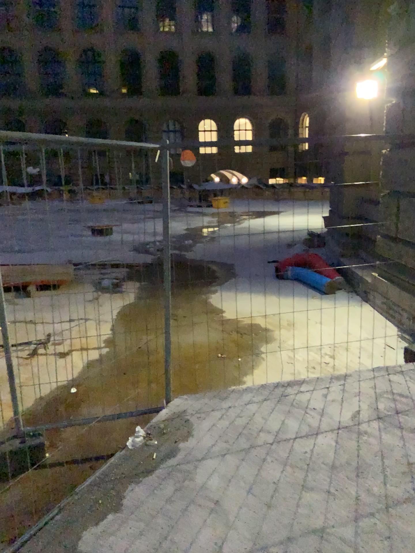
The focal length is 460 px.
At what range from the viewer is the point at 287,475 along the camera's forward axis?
7.60 feet

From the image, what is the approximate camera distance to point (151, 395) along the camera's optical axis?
3.13 meters

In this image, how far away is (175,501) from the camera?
220cm

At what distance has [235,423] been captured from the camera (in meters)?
2.80

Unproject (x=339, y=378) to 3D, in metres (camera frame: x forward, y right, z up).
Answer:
(3.27, 0.94, -0.77)

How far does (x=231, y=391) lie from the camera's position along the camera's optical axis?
10.5 feet

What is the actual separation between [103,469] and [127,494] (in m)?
0.26

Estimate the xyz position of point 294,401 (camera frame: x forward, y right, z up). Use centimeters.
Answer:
(301, 57, -86)

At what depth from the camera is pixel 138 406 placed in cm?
304

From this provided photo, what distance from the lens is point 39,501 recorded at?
242cm

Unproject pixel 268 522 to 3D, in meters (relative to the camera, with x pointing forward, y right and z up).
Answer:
(2.05, 0.27, -1.12)

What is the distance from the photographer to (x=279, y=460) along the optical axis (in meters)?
2.44

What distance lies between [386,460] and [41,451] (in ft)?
6.68

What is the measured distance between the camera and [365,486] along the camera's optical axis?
2203 mm
